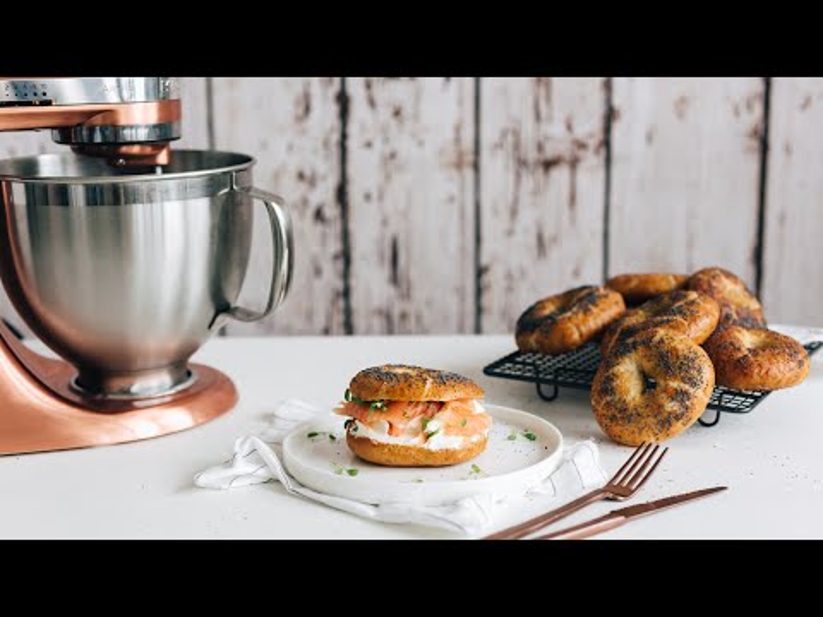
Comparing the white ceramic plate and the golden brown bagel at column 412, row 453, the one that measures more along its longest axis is the white ceramic plate.
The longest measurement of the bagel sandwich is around 11 cm.
